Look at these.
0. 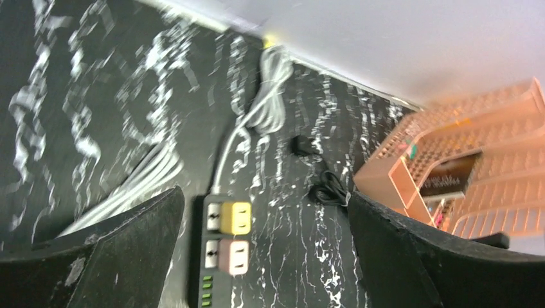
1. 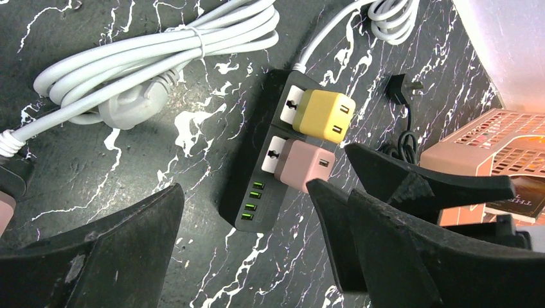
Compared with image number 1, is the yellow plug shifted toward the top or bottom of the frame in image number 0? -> bottom
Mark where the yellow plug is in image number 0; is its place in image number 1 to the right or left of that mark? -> right
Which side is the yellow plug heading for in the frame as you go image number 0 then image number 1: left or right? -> right
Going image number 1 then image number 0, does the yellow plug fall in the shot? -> yes
